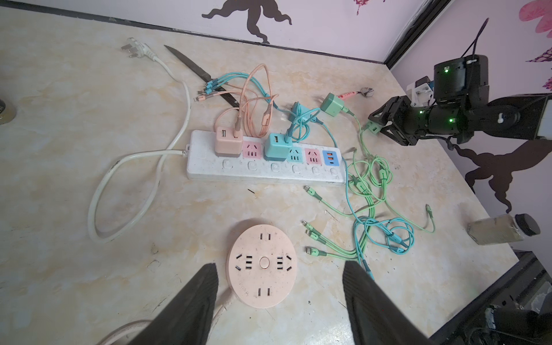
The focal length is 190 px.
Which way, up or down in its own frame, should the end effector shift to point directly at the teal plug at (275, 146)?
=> down
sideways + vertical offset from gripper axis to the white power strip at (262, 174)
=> 2.7 centimeters to the left, 7.7 centimeters down
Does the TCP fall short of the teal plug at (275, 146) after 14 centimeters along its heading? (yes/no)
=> yes
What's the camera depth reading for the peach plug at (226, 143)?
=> ~29.1 centimeters
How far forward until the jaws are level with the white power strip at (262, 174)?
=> ~23.0 centimeters
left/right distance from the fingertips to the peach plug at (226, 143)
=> 7.8 centimeters to the left
